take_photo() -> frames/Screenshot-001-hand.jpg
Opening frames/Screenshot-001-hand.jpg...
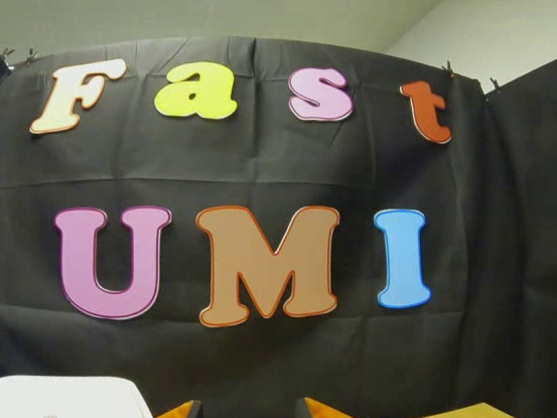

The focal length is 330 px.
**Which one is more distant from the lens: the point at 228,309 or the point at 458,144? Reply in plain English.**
The point at 458,144, it's more distant.

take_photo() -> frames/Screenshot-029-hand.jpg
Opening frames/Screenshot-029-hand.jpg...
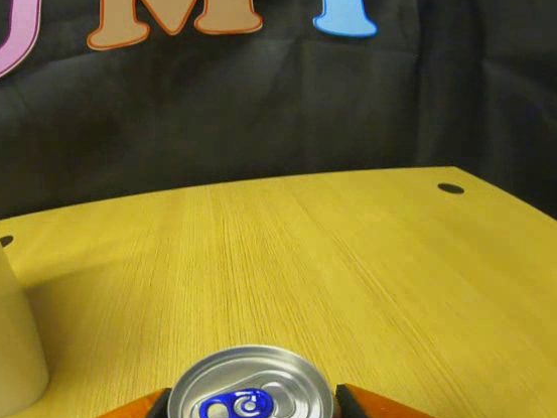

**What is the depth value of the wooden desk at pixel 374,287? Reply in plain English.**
Approximately 12.1 inches.

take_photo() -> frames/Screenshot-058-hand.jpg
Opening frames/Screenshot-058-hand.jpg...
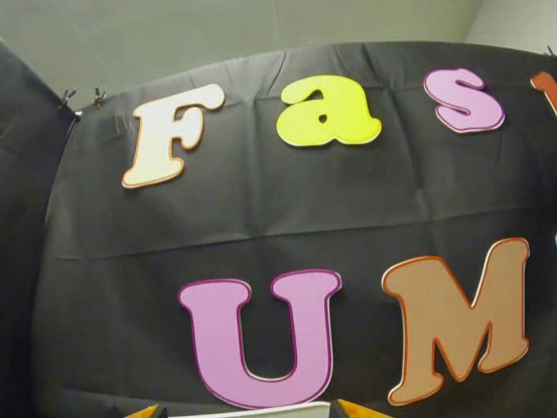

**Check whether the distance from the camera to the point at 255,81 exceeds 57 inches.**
nope

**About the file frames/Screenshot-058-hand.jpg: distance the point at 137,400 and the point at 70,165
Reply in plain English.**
Roughly 28.3 inches in a straight line.

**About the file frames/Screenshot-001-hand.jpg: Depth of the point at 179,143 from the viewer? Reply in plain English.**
Approximately 30.0 inches.

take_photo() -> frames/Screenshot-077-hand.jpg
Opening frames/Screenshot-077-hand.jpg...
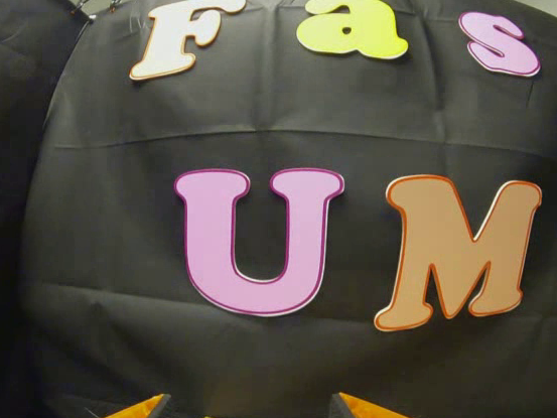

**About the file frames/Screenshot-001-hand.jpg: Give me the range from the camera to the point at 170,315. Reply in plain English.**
I'd estimate 25.3 inches.

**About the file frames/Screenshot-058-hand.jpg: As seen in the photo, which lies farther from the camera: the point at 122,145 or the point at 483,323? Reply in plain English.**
That's the point at 122,145.

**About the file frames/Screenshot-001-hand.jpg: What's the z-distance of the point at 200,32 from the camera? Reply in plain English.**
It's 71.0 inches away.

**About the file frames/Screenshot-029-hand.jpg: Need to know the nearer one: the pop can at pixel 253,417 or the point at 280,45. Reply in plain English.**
Going with the pop can at pixel 253,417.

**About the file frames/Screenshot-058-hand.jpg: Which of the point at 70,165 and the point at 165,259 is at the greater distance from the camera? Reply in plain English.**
The point at 70,165, it's more distant.

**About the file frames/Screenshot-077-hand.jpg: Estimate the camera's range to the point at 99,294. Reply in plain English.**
23.1 inches.

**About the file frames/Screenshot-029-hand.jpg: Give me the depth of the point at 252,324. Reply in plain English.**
10.3 inches from the camera.

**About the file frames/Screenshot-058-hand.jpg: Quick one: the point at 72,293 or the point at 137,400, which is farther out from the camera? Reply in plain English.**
The point at 72,293 is further away.

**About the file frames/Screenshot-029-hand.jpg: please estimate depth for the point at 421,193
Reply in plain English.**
Roughly 21.4 inches.

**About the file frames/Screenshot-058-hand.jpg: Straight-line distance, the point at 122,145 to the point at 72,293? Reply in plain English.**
It's about 17.6 inches.

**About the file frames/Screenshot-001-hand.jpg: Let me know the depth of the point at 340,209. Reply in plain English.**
Somewhere near 30.0 inches.

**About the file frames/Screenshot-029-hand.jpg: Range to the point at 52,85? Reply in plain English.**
The depth is 17.2 inches.

